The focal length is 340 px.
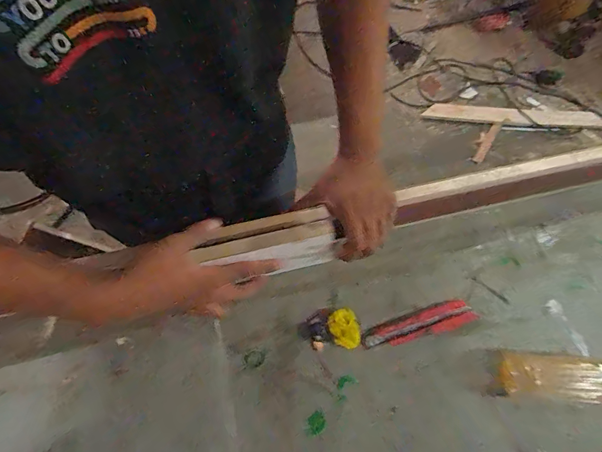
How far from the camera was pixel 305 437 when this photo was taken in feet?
1.401

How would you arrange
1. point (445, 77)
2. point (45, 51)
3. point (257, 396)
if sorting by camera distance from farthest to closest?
point (445, 77), point (257, 396), point (45, 51)

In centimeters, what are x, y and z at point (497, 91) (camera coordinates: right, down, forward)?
(90.6, -61.6, 155.1)

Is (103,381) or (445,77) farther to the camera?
(445,77)

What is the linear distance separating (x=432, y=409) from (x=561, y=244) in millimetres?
300

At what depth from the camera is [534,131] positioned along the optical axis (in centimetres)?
148.5

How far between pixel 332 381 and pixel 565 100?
1.835 m

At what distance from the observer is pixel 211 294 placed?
1.323 ft

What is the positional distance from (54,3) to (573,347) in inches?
24.56

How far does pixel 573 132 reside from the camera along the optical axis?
4.909 feet

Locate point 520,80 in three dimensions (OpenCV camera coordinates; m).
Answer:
(0.977, -0.646, 1.499)

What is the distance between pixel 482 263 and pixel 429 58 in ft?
4.392

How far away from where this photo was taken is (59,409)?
44.1 centimetres

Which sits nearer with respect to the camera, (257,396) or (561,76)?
(257,396)

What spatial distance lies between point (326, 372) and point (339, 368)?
0.018m

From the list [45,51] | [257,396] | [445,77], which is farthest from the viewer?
[445,77]

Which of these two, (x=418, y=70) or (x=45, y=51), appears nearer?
(x=45, y=51)

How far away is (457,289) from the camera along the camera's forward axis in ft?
1.521

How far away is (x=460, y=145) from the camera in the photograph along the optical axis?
4.991 ft

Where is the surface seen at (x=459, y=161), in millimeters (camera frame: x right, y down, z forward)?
(713, -288, 1515)

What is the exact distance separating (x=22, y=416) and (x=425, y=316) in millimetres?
531

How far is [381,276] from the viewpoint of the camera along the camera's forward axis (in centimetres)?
46.6

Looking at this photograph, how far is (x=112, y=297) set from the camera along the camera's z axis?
46.3cm
